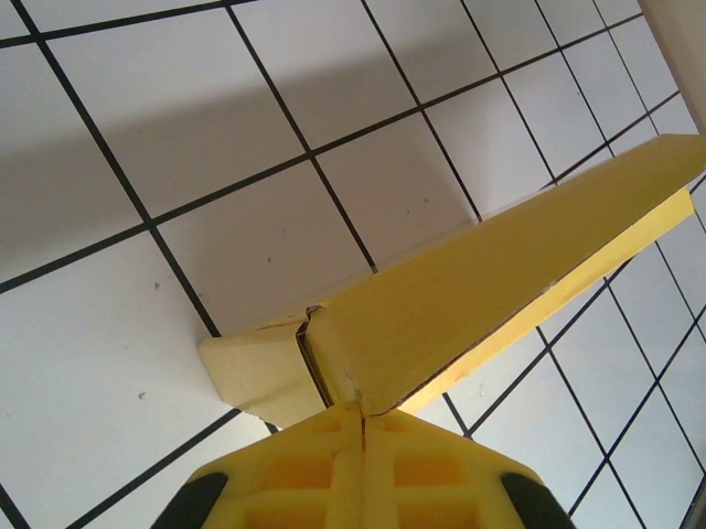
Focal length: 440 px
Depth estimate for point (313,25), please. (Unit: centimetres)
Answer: 27.9 cm
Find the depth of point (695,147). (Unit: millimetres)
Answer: 189 mm
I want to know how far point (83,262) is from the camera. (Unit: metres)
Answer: 0.195 m
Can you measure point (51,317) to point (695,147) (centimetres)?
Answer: 29.0 cm
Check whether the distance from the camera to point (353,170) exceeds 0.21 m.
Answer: yes
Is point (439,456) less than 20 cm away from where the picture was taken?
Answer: yes
